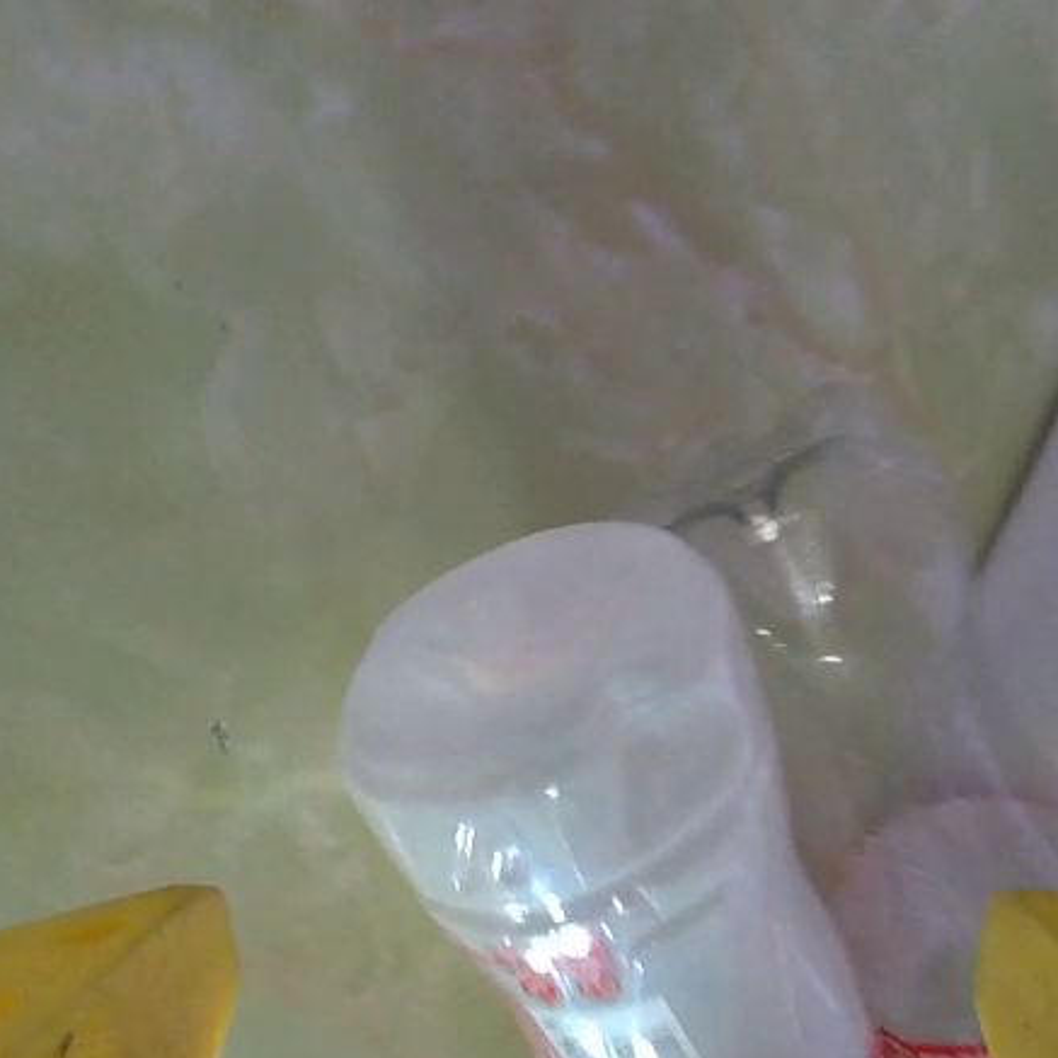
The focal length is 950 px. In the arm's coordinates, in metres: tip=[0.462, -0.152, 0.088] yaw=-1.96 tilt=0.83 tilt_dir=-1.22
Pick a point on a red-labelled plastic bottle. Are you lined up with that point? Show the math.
Red-labelled plastic bottle: at (558, 729)
Spot straight below the gripper: (531, 850)
Gap right in the image ≈ 0.004 m
Gap up in the image ≈ 0.012 m
Image right, in the arm's axes = (cos(yaw), sin(yaw)) = (cos(-1.96), sin(-1.96)) = (-0.379, -0.925)
Image up, in the arm's axes = (-sin(yaw), cos(yaw)) = (0.925, -0.379)
Move = gap right · image right + gap up · image up = 0.004 · (-0.379, -0.925) + 0.012 · (0.925, -0.379) = (0.010, -0.008) m
Target = tip + move = (0.462, -0.152) + (0.010, -0.008) = (0.472, -0.160) m
Length of the move = √(0.010² + (-0.008)²) = 0.013 m
Lined up (within 0.02 m)? 0.013 < 0.02, so yes
